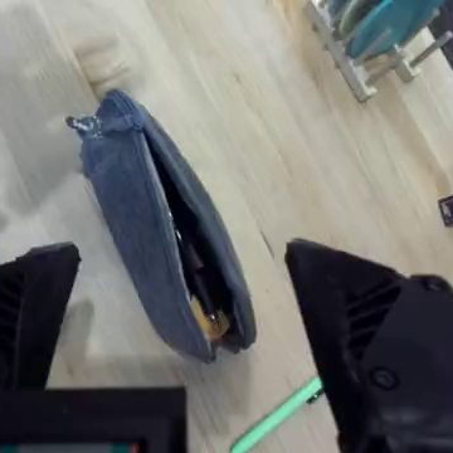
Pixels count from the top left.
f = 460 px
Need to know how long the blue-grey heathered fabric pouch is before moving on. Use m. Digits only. 0.227
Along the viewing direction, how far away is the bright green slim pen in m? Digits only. 0.412
